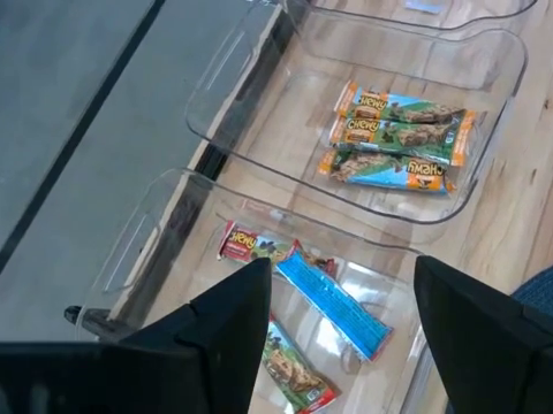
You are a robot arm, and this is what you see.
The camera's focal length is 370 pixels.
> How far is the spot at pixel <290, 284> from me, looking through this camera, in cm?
36.4
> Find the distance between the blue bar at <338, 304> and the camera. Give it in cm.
31.5
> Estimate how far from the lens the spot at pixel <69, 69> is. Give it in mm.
2068
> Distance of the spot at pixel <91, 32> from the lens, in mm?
2115
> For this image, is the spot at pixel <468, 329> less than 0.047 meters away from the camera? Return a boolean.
false
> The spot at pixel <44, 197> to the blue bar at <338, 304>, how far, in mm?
1871
